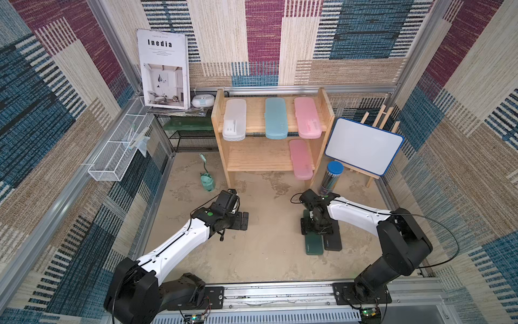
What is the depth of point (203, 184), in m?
1.007
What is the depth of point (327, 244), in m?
0.855
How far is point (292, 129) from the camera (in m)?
0.698
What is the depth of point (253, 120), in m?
0.724
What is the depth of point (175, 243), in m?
0.493
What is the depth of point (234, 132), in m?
0.664
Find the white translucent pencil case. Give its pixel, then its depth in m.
(235, 119), 0.702 m
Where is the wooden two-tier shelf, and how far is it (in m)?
(265, 134), 0.665 m
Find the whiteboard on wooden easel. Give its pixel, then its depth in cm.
(346, 139), 95.2 cm
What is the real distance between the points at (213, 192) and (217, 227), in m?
0.466
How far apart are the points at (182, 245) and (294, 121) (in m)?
0.517
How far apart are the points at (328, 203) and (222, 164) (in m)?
0.438
